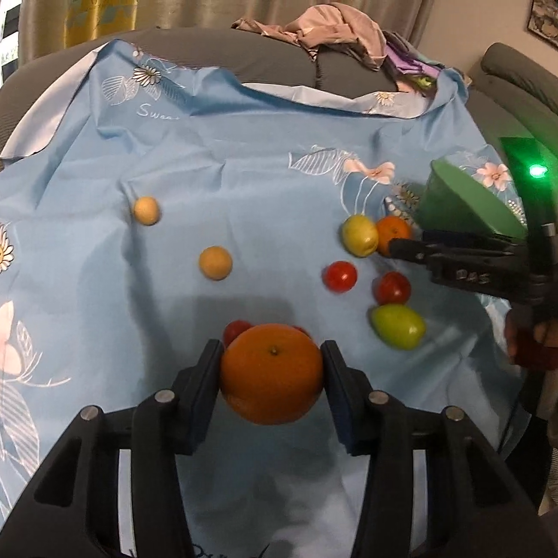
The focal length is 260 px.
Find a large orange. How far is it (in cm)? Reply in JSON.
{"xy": [270, 378], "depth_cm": 8.8}
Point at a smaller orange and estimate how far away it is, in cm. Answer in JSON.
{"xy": [392, 227], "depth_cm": 24.0}
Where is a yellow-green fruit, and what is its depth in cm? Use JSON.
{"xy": [359, 231], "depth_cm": 23.6}
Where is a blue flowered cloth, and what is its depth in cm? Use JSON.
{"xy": [63, 304], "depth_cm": 15.7}
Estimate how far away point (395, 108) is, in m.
0.527
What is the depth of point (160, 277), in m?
0.196
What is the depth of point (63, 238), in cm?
17.4
